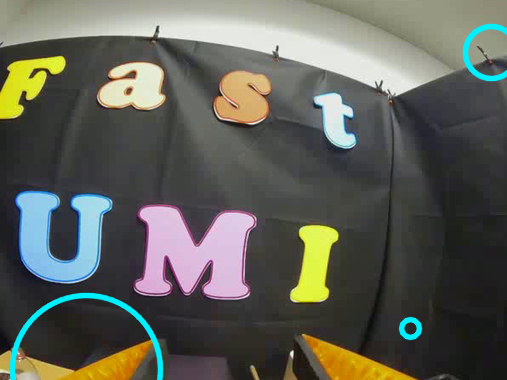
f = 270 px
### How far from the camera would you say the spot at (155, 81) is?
81.3cm

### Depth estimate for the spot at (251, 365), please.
69.5cm

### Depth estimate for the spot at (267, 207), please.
82.0cm

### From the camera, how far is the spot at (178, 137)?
78.9cm

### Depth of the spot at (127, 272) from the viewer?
67.1cm

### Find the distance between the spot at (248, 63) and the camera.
91.6cm

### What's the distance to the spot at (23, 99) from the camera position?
66.8cm

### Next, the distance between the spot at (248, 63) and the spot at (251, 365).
118.8cm

